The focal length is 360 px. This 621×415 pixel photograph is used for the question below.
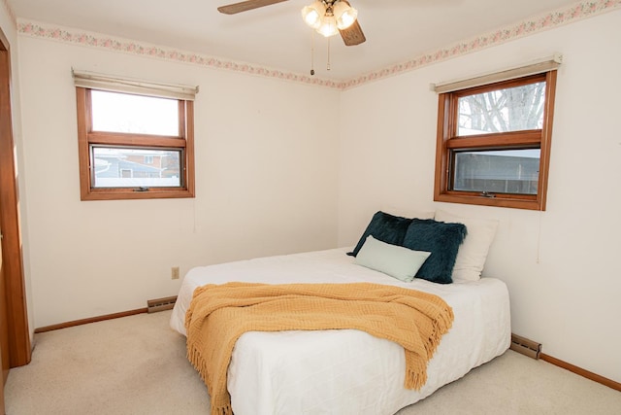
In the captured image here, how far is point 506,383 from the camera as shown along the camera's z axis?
2.26 metres

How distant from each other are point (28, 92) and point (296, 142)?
2.31 metres

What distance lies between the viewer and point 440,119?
10.3 ft

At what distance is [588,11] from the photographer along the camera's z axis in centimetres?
225

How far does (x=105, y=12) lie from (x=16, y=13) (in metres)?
0.62

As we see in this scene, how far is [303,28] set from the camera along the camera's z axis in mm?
2730

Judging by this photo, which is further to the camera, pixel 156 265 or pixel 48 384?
pixel 156 265

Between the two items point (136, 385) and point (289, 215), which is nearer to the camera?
point (136, 385)

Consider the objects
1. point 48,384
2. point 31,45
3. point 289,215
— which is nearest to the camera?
point 48,384

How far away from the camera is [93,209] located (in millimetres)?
2998

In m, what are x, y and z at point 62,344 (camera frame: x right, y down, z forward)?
(-1.81, 1.00, 2.67)

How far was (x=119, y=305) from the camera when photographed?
3.17 m

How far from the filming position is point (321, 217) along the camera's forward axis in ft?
13.9

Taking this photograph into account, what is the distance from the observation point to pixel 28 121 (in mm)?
2717

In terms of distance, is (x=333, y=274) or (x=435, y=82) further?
(x=435, y=82)

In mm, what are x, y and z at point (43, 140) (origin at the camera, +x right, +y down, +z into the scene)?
(-2028, -508, 2770)

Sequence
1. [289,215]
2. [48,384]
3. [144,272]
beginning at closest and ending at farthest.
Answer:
1. [48,384]
2. [144,272]
3. [289,215]

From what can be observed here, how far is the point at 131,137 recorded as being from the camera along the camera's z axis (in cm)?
311

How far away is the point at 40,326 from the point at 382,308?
270 centimetres

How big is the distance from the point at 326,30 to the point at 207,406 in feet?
6.90

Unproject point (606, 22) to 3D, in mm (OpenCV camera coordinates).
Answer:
(1783, -1109, 2195)

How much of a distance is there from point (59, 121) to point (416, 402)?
3.18 meters

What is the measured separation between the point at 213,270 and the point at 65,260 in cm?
129
